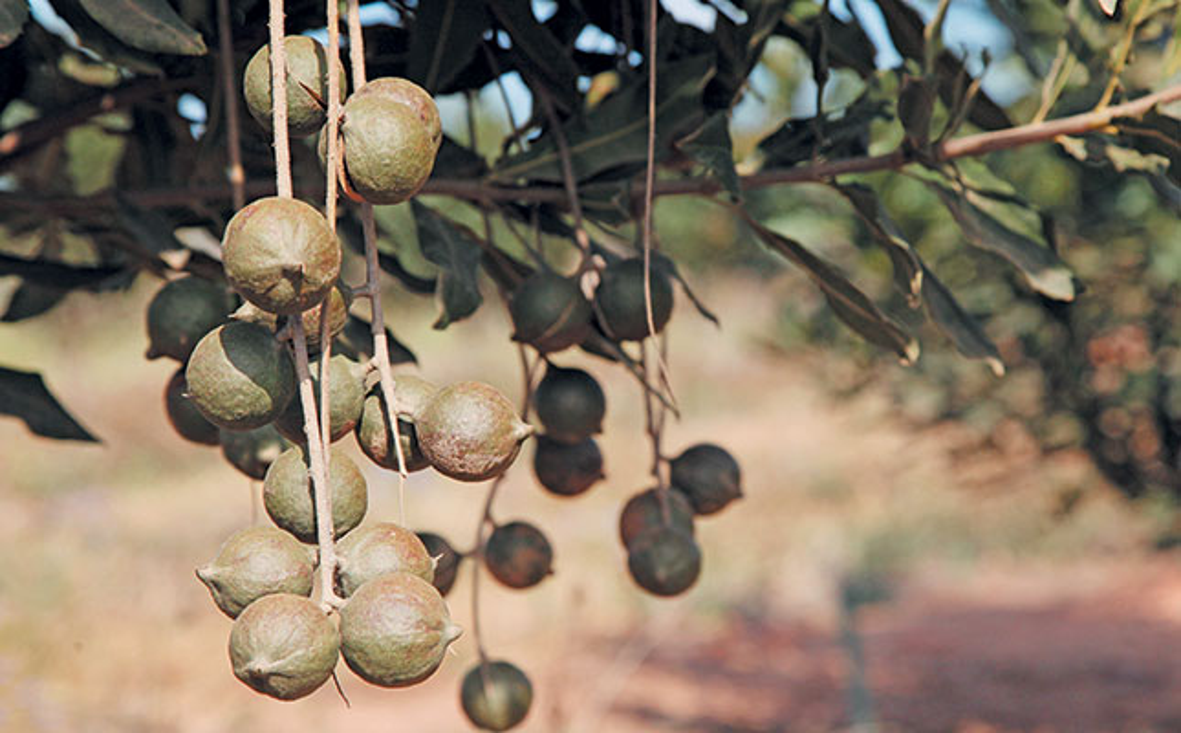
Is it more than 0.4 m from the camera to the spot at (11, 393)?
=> yes
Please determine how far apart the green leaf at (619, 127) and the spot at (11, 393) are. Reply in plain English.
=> The distance is about 0.264 m.
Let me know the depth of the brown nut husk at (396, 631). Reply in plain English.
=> 0.492 m.
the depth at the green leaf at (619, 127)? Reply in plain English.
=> That's 0.692 m.
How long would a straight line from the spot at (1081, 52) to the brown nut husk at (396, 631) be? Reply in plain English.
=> Straight line: 0.406 m.
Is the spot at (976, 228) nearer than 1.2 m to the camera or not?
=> yes
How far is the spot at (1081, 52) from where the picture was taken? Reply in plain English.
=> That's 0.747 m.
